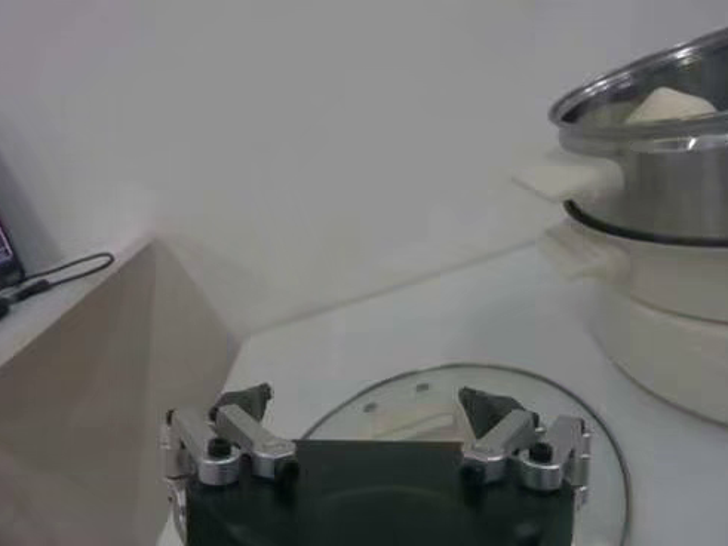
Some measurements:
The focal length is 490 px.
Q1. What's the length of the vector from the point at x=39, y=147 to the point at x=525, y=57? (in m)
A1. 0.637

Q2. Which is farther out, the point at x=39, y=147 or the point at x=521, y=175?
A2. point at x=39, y=147

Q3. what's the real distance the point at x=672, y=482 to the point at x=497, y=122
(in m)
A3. 0.446

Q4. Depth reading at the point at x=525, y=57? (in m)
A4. 0.589

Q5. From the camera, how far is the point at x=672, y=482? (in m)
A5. 0.319

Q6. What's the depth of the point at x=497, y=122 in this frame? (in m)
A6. 0.622

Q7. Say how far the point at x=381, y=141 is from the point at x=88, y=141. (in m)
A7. 0.390

